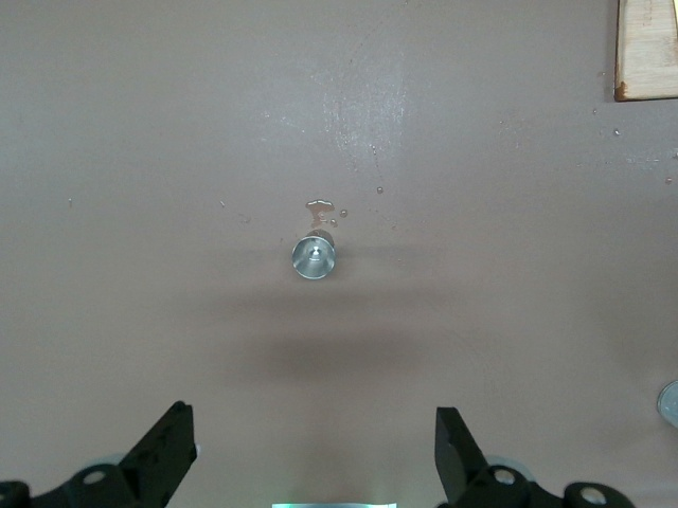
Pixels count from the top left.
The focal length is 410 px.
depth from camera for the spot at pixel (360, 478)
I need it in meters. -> About 0.633 meters.
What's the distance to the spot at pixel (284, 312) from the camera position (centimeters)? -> The depth is 58.6 centimeters.
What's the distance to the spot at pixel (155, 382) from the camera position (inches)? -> About 23.7 inches from the camera.
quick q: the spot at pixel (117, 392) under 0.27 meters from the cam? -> No.
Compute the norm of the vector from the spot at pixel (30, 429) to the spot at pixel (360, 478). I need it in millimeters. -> Around 506 millimeters, point to point.
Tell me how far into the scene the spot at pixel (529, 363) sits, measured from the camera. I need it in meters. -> The depth is 0.602 meters.
